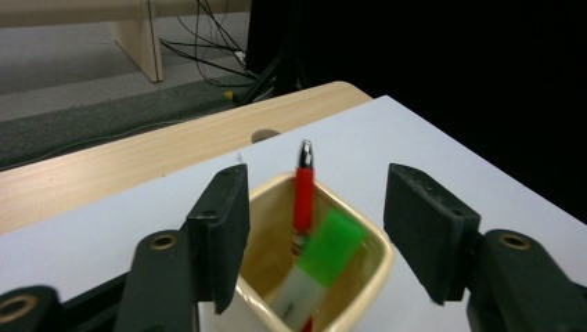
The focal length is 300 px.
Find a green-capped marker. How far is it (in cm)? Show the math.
Position in the image: (326, 252)
Edge pixels: (299, 258), (333, 281)
Apparent size = sqrt((333 - 299)**2 + (281 - 258)**2) = 41 px
True size ~ 2.2 cm
Depth = focal length * true size / apparent size = 300 * 2.2 / 41 = 16.1 cm
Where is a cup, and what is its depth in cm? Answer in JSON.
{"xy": [377, 260], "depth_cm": 16.6}
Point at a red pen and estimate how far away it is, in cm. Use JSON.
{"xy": [302, 192], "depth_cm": 17.8}
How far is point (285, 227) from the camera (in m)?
0.217
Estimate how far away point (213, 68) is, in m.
1.889
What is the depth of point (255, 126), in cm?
43.6
